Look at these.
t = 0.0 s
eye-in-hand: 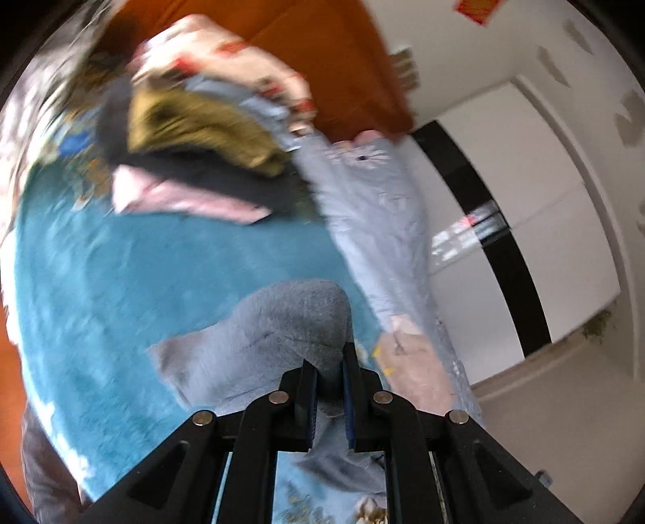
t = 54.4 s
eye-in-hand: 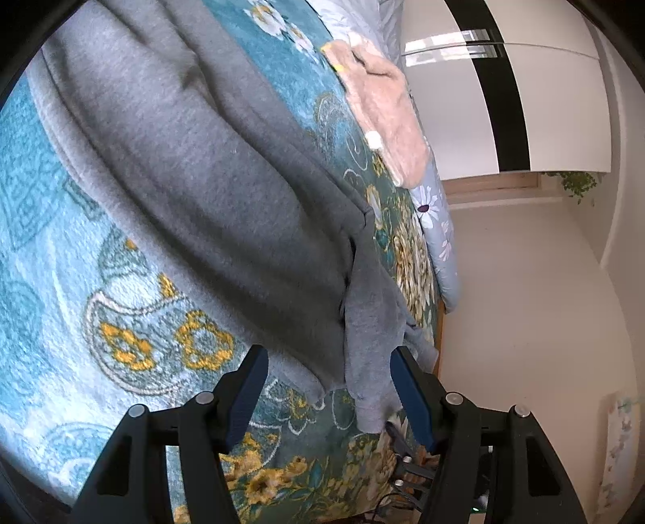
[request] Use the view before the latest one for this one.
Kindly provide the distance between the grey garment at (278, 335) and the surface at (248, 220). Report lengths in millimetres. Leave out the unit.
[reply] 369
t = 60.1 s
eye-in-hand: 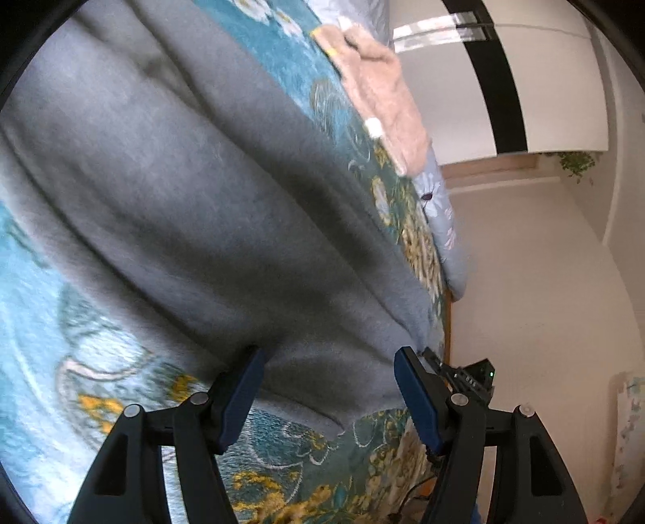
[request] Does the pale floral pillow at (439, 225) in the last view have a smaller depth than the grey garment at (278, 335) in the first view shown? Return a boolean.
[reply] false
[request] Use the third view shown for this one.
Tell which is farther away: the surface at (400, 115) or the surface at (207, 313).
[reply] surface at (400, 115)
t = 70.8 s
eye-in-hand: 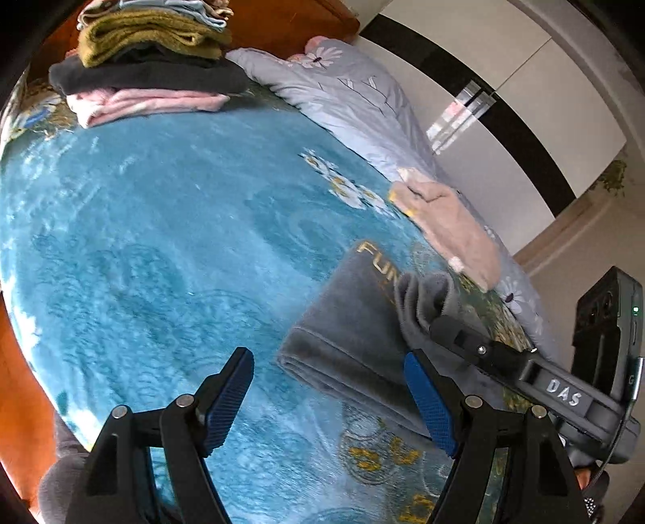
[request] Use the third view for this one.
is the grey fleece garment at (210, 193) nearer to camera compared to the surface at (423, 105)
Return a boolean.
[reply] true
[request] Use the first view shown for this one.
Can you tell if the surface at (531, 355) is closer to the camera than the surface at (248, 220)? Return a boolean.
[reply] false
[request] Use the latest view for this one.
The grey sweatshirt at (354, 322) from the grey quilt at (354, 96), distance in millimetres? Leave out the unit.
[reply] 954
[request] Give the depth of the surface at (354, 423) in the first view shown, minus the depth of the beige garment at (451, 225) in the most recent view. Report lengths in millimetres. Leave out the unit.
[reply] -551
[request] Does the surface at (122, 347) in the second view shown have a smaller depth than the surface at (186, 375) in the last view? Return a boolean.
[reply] true
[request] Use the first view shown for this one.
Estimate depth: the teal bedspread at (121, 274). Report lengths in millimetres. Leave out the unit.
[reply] 204
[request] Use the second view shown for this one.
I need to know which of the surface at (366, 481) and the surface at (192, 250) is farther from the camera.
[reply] surface at (366, 481)
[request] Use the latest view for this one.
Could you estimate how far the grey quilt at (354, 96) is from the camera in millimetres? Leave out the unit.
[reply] 765
